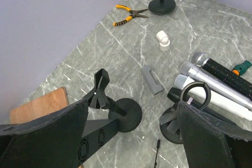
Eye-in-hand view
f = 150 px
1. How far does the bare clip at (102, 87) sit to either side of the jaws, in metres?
Estimate: 0.066 metres left.
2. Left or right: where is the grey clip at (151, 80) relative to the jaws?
Confirmed: right.
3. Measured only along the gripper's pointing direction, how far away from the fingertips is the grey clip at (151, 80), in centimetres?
Looks like 24.8 centimetres.
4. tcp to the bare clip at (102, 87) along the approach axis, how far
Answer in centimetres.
The bare clip at (102, 87) is 10.1 centimetres ahead.
